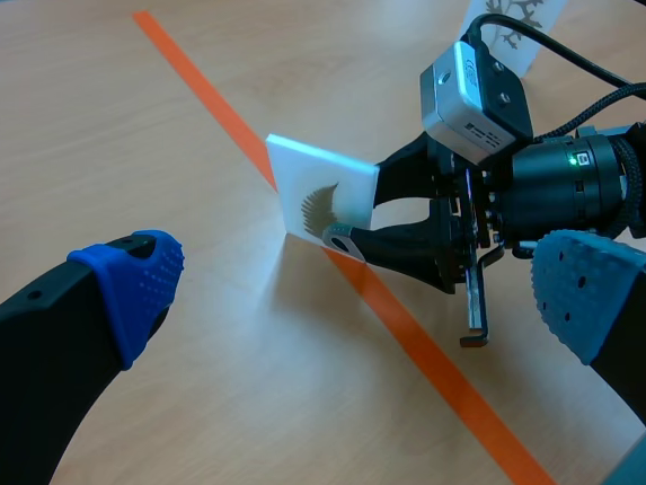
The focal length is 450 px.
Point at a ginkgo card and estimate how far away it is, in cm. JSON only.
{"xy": [325, 187], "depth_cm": 26.3}
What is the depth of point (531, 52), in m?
0.46
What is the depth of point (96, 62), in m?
0.45
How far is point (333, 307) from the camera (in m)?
0.30
